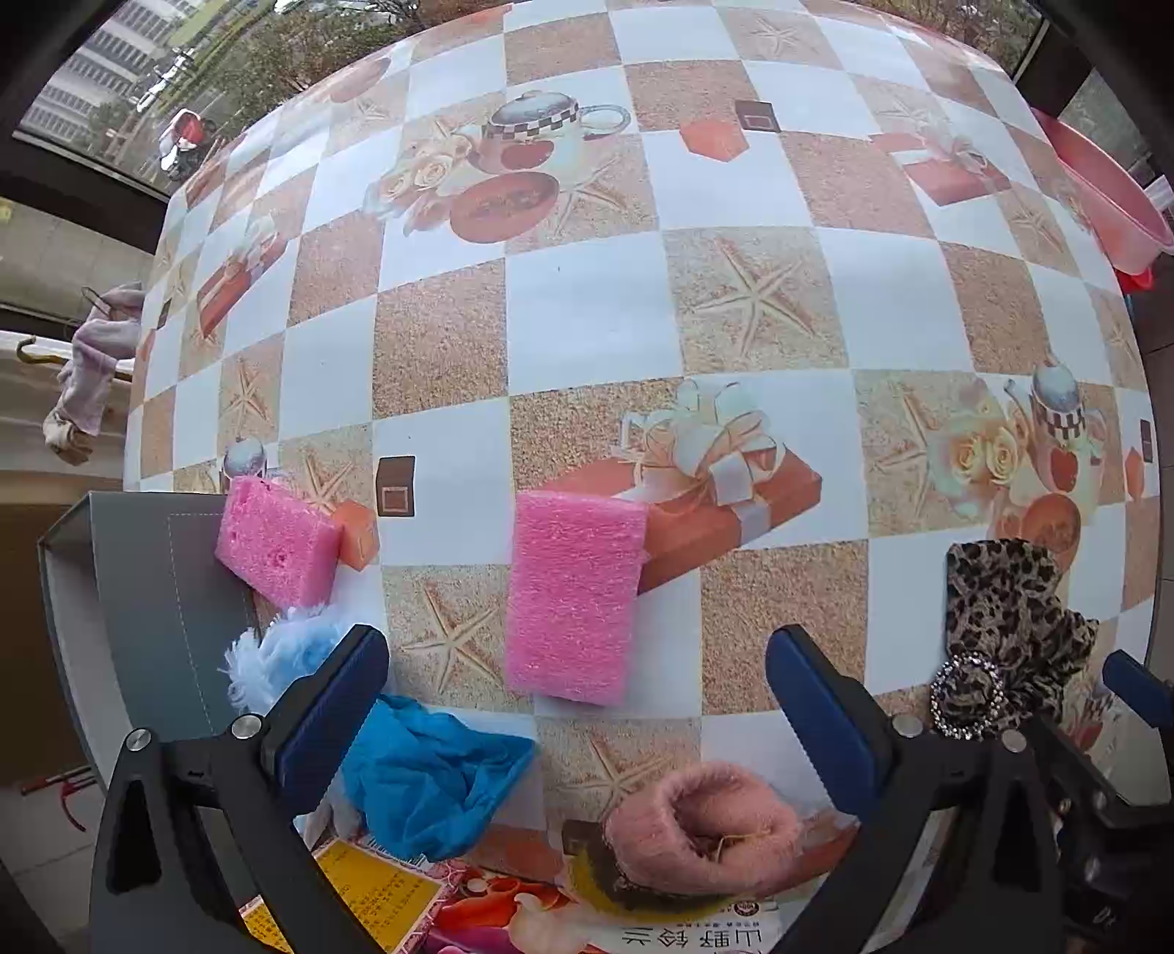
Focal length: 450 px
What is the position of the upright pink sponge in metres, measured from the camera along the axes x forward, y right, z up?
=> (0.143, 0.000, -0.030)
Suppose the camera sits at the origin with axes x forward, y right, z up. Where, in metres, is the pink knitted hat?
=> (0.123, 0.044, -0.113)
